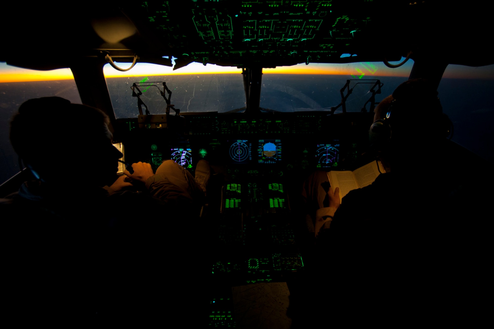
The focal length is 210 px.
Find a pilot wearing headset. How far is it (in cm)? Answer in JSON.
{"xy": [391, 217], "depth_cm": 67.7}
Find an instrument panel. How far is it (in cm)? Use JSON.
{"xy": [253, 142], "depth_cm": 158.7}
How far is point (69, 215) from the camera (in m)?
0.647
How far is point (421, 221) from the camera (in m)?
0.641
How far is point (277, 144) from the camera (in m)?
1.594
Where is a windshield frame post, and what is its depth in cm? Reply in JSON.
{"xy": [252, 88], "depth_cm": 190.3}
